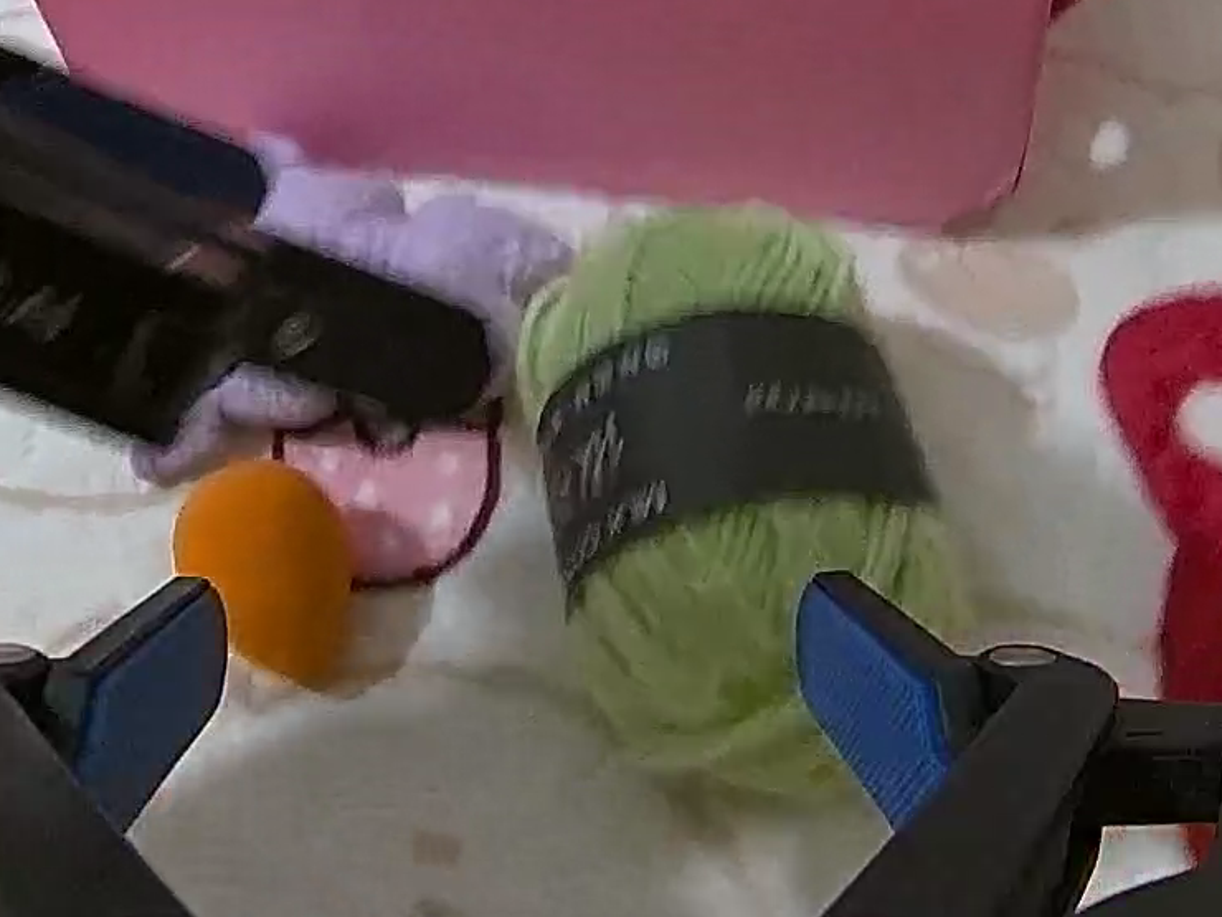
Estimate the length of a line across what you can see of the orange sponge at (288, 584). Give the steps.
Actual size ≈ 4.8 cm
Opposite edges: (211, 475), (341, 658)
Size in the image = √((341 − 211)² + (658 − 475)²) = 224 px
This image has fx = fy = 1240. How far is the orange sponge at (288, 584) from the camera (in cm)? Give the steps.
Depth = focal length × actual size / size in the image = 1240 × 4.8 / 224 = 26.6 cm
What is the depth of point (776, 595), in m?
0.196
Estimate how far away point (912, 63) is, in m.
0.270
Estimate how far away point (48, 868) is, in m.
0.065
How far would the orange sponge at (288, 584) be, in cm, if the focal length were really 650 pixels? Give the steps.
Depth = focal length × actual size / size in the image = 650 × 4.8 / 224 = 13.9 cm
